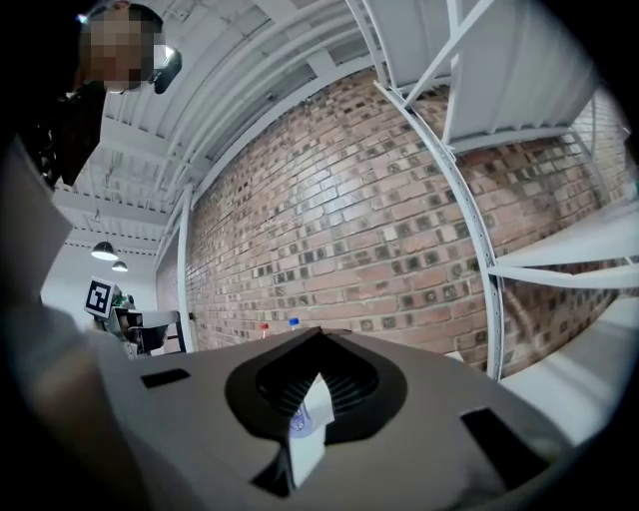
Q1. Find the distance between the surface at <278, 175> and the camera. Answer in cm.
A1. 85.2 centimetres

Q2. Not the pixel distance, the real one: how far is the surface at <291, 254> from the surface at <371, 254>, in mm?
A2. 379 millimetres

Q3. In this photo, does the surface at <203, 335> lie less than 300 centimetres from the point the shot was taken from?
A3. yep

